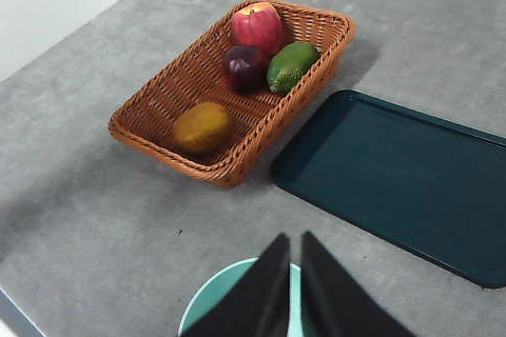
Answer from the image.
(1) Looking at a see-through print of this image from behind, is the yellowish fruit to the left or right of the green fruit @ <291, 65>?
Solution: right
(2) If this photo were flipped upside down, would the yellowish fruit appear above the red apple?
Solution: yes
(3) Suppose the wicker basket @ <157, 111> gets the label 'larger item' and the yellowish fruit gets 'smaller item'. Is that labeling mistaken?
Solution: no
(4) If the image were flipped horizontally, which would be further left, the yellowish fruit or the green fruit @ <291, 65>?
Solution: the green fruit
